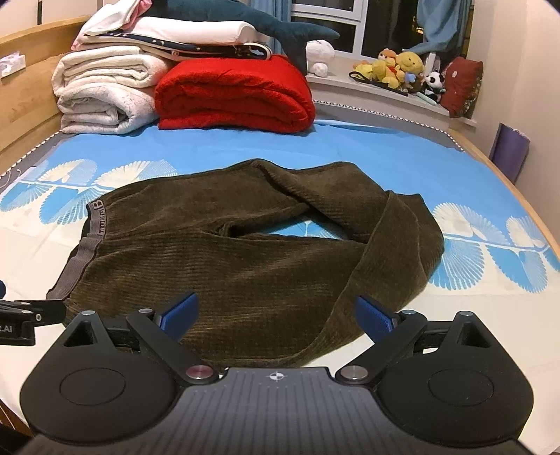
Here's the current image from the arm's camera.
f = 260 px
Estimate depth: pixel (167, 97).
Pixel (167, 97) has a depth from the camera of 74.2 centimetres.

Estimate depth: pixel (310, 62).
Pixel (310, 62) has a depth from the camera of 112.0 centimetres.

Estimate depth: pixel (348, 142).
Pixel (348, 142) has a depth from the camera of 84.3 centimetres.

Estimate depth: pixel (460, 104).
Pixel (460, 104) has a depth from the camera of 102.7 centimetres.

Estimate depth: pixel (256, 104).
Pixel (256, 104) has a depth from the camera of 76.8 centimetres.

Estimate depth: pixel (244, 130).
Pixel (244, 130) has a depth from the camera of 84.8 centimetres.

